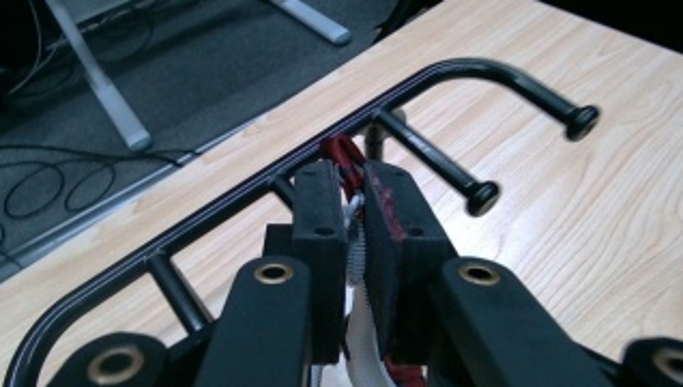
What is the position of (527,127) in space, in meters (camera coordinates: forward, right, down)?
(0.408, 0.157, -0.056)

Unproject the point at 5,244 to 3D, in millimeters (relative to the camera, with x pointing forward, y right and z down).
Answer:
(1171, -896, 136)

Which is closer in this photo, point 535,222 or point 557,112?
point 557,112

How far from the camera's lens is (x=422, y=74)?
171 mm

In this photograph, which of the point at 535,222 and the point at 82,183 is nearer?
the point at 535,222

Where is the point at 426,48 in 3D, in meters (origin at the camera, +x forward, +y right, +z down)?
(0.485, 0.087, -0.150)

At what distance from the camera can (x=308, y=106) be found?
0.446 metres

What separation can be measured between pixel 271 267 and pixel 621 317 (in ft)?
1.000

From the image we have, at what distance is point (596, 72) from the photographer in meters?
0.443

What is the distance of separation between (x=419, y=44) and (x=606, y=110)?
185 millimetres

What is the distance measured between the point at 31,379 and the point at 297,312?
0.302 ft

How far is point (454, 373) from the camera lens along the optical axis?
0.238 feet

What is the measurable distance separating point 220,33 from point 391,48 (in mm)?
1353

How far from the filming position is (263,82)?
1481 mm

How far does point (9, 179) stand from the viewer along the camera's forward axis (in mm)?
1308

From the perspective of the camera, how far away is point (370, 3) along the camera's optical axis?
1.716m

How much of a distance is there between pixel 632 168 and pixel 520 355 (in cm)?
37.7

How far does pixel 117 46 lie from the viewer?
5.494 ft

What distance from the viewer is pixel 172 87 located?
1501 mm

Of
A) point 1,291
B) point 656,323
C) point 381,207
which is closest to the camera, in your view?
point 381,207

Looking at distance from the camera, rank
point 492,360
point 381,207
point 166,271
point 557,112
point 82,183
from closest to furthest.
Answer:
point 492,360
point 381,207
point 166,271
point 557,112
point 82,183

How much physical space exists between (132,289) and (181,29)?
160.3cm

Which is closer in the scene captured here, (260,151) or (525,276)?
(525,276)
